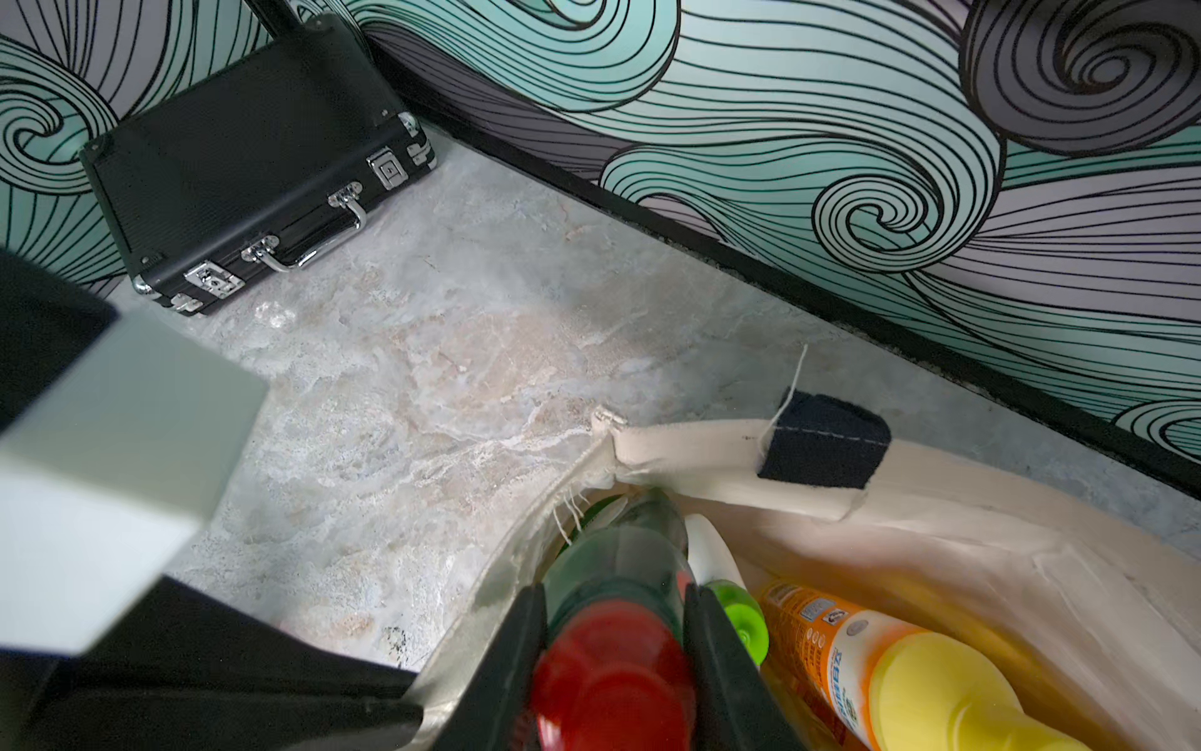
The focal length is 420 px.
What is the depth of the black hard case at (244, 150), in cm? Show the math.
True size ~ 20.4 cm
Endpoints: (203, 81), (305, 251)
Size in the image = sqrt((305 - 203)**2 + (251 - 81)**2) = 198 px
Depth = focal length * true size / size in the image = 420 * 20.4 / 198 = 43.3 cm
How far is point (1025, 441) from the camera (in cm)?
38.1
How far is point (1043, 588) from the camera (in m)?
0.166
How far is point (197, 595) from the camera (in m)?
0.102
